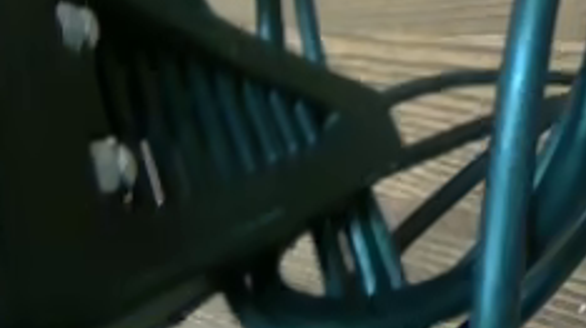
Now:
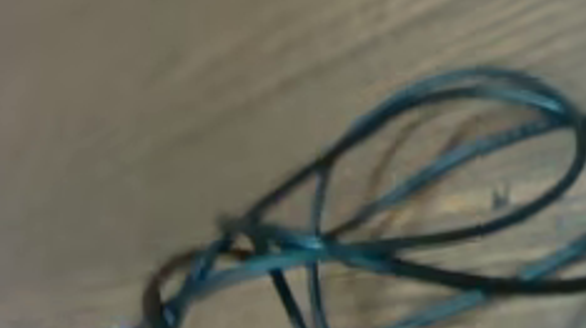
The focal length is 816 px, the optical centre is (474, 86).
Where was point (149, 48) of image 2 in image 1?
out of view
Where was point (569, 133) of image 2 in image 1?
out of view
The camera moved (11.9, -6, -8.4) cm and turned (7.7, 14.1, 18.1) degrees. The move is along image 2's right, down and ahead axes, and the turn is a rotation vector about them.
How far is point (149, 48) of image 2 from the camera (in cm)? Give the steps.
In image 1: out of view, so can't triangulate
Depth ~ 46.8 cm
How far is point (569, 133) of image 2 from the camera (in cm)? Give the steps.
In image 1: out of view, so can't triangulate
Depth ~ 30.4 cm
